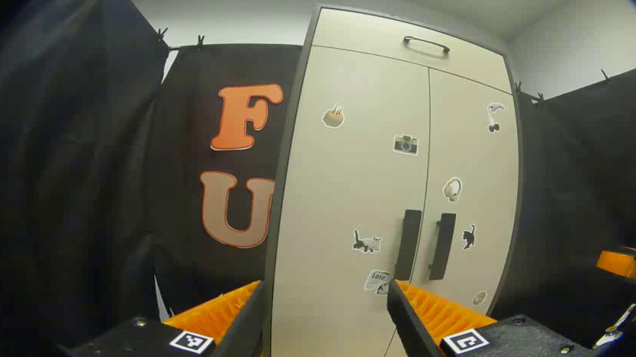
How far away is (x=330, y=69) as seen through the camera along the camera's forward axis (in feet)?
1.45

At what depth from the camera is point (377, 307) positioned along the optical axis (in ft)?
1.36

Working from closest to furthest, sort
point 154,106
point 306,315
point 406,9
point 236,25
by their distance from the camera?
point 306,315 → point 154,106 → point 236,25 → point 406,9

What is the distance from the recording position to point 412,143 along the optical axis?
1.424 ft

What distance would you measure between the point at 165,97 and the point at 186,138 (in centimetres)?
26.8

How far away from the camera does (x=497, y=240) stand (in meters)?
0.41

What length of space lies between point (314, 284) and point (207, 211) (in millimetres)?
693

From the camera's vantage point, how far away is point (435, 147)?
0.43 meters

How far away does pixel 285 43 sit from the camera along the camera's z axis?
98.1cm

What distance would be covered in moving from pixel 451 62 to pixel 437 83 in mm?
99

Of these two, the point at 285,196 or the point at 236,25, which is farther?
the point at 236,25

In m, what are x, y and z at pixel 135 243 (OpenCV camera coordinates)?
(-0.781, 0.327, 0.793)

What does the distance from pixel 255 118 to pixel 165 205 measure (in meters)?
0.58

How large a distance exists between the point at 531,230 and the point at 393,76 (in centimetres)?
101.4

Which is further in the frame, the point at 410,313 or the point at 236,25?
the point at 236,25

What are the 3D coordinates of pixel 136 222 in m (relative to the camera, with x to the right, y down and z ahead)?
(-0.770, 0.222, 0.808)

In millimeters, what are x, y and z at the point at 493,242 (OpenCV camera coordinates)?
(378, 165, 414)

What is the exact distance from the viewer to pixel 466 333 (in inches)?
2.56

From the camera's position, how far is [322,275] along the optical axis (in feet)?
1.36

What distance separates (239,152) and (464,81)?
82.6 centimetres

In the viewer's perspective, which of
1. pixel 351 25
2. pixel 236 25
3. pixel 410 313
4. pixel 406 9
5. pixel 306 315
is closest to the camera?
pixel 410 313

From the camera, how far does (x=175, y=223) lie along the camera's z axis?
923 millimetres

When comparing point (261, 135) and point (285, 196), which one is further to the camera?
point (261, 135)
